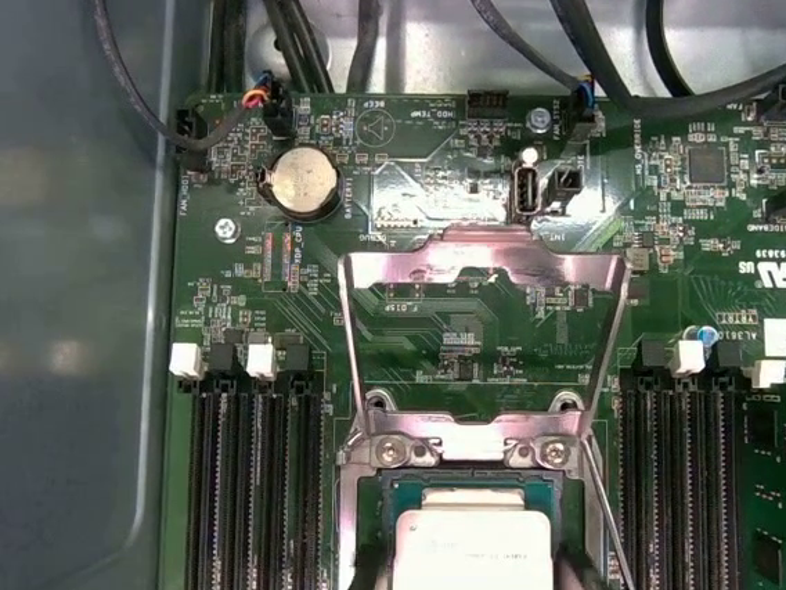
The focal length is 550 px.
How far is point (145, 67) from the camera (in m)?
0.153
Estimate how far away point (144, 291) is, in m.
0.155
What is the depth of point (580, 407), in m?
0.161
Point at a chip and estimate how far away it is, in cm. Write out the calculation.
Position in the image: (706, 159)
Opposite edges: (688, 166), (725, 166)
Size in pixels = 725 − 688 = 37 px
Real size ≈ 1.1 cm
Distance = focal length × real size ÷ size in pixels = 550 × 1.1 ÷ 37 = 16.4 cm
